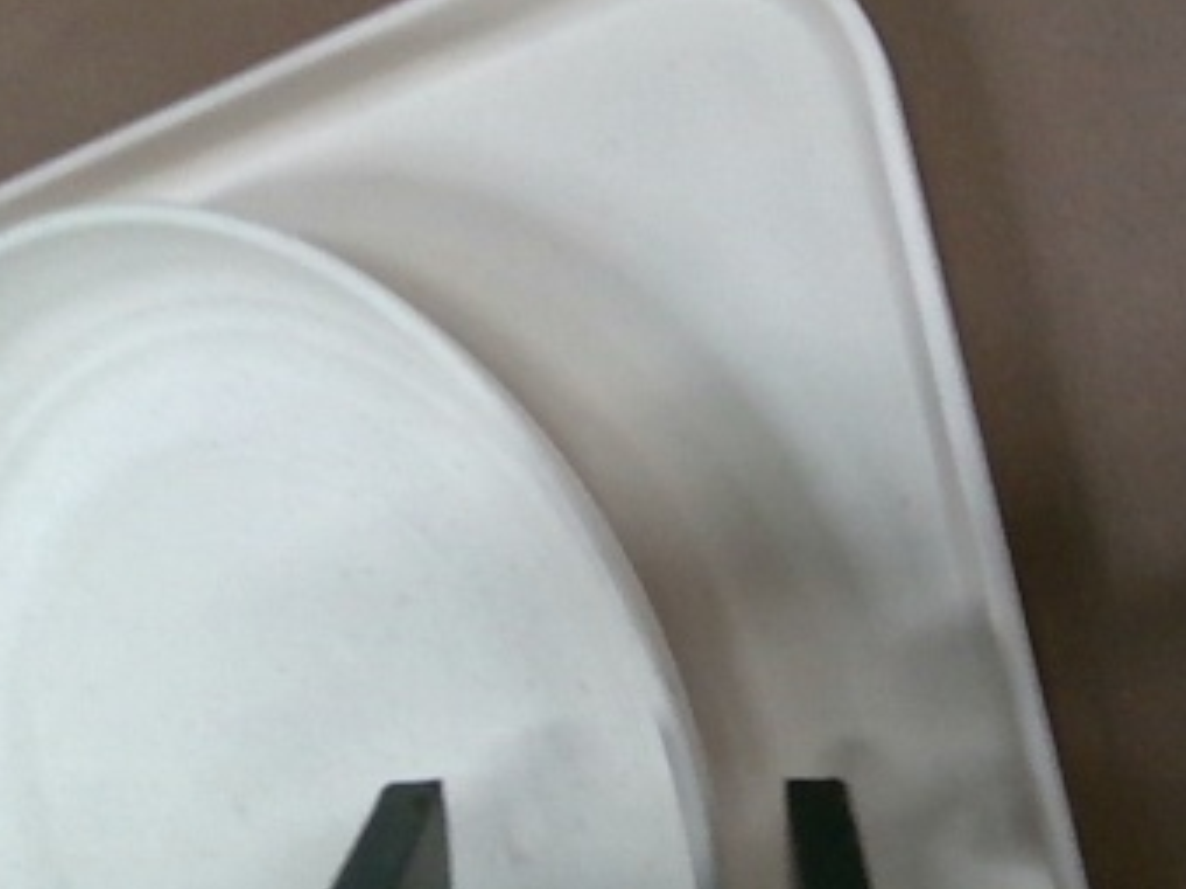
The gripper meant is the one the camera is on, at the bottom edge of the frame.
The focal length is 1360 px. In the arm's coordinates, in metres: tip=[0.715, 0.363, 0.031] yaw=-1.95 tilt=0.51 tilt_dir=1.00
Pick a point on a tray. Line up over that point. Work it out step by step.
Tray: at (764, 211)
Spot straight below the gripper: (672, 813)
Gap right in the picture ≈ 0.010 m
Gap up in the picture ≈ 0.079 m
Picture right, in the arm's axes = (cos(yaw), sin(yaw)) = (cos(-1.95), sin(-1.95)) = (-0.370, -0.929)
Picture up, in the arm's axes = (-sin(yaw), cos(yaw)) = (0.929, -0.370)
Move = gap right × picture right + gap up × picture up = 0.010 × (-0.370, -0.929) + 0.079 × (0.929, -0.370) = (0.070, -0.039) m
New position = tip + move = (0.715, 0.363) + (0.070, -0.039) = (0.785, 0.324) m
Distance to move = √(0.070² + (-0.039)²) = 0.080 m
Lined up already (within 0.02 m)? 0.080 ≥ 0.02, so no
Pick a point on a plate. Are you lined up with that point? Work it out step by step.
Plate: at (166, 561)
Spot straight below the gripper: (672, 813)
Gap right in the picture ≈ -0.091 m
Gap up in the picture ≈ 0.027 m
Picture right, in the arm's axes = (cos(yaw), sin(yaw)) = (cos(-1.95), sin(-1.95)) = (-0.370, -0.929)
Picture up, in the arm's axes = (-sin(yaw), cos(yaw)) = (0.929, -0.370)
Move = gap right × picture right + gap up × picture up = -0.091 × (-0.370, -0.929) + 0.027 × (0.929, -0.370) = (0.059, 0.075) m
New position = tip + move = (0.715, 0.363) + (0.059, 0.075) = (0.774, 0.438) m
Distance to move = √(0.059² + 0.075²) = 0.095 m
Lined up (within 0.02 m)? 0.095 ≥ 0.02, so no
